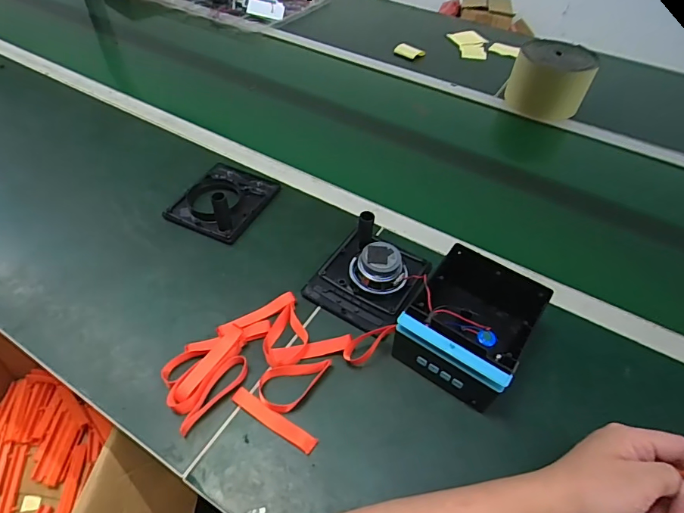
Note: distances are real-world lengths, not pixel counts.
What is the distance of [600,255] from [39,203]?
939 mm

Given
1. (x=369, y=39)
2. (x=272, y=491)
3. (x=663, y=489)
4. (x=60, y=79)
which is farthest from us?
(x=369, y=39)

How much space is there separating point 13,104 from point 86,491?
28.59 inches

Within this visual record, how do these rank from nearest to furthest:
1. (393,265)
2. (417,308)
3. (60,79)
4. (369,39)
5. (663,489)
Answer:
(663,489) → (417,308) → (393,265) → (60,79) → (369,39)

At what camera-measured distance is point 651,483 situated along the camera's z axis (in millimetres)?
325

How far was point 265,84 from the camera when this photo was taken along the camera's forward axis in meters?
1.168

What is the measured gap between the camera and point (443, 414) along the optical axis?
448mm

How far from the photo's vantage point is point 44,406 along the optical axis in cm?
80.8

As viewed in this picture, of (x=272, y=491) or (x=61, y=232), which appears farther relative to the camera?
(x=61, y=232)

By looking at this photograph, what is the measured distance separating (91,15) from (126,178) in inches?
43.19

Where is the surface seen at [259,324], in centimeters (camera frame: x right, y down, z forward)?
(-9.6, 8.0, 50.3)

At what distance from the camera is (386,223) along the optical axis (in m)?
0.643

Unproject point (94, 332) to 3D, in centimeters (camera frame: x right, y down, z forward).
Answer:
(-29.0, 8.9, 50.3)

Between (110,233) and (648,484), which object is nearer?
(648,484)

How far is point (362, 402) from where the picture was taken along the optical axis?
44.4 centimetres

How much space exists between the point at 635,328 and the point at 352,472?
0.395 m

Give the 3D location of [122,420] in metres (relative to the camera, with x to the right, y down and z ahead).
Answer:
(-0.222, 0.166, 0.435)

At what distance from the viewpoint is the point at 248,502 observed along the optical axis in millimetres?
388

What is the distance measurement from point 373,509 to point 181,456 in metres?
0.194

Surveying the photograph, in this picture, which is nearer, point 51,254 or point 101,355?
point 101,355

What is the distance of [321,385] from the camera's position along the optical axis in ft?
1.529

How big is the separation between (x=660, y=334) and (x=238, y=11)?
1.154 m

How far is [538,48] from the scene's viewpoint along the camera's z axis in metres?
0.867
